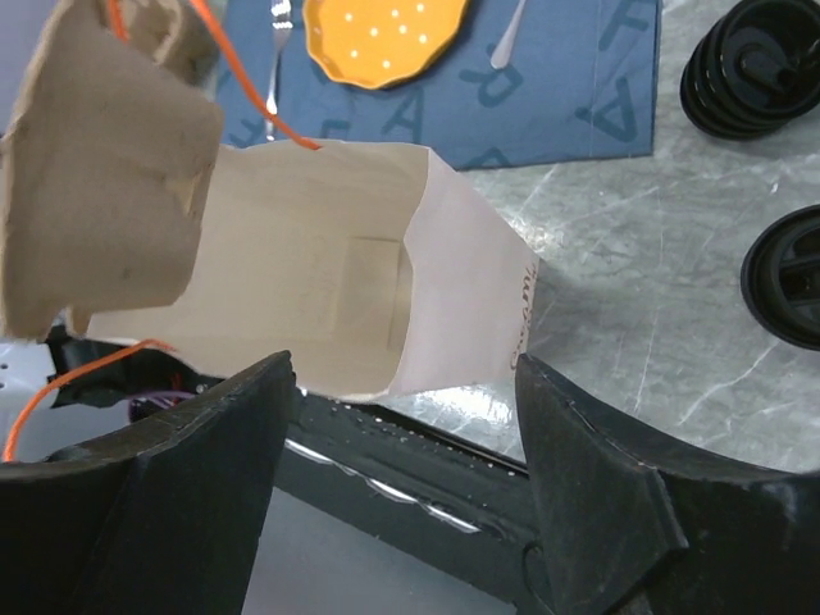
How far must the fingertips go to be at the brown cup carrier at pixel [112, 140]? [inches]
4.0
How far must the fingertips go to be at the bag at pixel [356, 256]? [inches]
14.6
